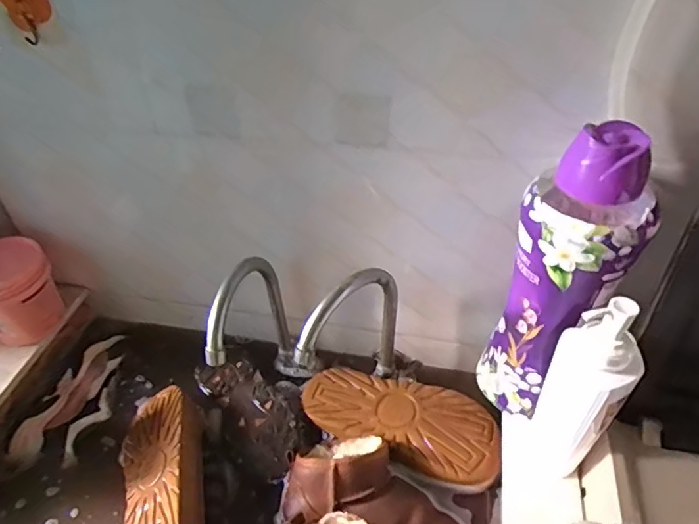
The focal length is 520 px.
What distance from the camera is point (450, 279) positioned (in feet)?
2.188

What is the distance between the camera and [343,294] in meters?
0.564

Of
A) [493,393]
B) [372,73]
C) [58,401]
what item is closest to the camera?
[372,73]

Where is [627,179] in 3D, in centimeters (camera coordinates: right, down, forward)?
(22.5, -6.7, 44.5)

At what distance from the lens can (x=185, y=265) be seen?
3.126 ft

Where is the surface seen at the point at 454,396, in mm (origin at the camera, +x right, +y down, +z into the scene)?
(141, 183, 706)

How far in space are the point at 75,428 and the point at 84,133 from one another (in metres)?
0.444

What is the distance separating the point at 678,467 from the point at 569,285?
0.231 m

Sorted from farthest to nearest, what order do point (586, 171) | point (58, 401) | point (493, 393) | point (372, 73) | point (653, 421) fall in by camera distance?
point (58, 401), point (493, 393), point (653, 421), point (372, 73), point (586, 171)

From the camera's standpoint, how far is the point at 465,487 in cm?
64.5

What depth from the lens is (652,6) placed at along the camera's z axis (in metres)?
0.423

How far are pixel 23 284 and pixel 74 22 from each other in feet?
1.121

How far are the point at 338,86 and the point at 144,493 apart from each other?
0.524m

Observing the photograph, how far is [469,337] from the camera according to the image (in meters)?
0.736

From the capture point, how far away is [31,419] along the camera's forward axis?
0.696m

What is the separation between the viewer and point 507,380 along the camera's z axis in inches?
24.28

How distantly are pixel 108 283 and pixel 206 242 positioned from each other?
0.626ft

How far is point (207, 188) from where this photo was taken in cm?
89.7

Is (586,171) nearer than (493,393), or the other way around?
(586,171)

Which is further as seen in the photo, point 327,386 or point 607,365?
point 327,386

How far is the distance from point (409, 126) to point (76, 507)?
621 millimetres

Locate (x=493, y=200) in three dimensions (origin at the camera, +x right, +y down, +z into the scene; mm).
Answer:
(156, -67, 584)

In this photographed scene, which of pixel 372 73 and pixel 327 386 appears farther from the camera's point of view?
pixel 327 386
